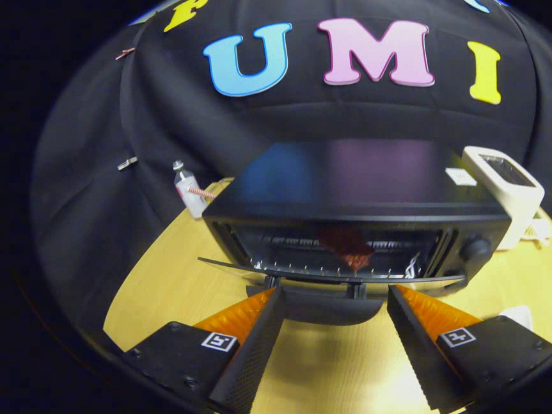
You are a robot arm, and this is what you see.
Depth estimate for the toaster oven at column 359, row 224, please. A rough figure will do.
Depth: 16 centimeters.

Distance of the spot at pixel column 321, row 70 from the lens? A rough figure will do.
50 centimeters.

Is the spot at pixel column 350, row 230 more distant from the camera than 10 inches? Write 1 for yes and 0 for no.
0

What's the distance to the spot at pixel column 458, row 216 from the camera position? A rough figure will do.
I'd say 12 centimeters.

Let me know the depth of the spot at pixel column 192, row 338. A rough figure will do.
I'd say 7 centimeters.

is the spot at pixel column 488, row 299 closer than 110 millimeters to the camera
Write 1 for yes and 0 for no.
0

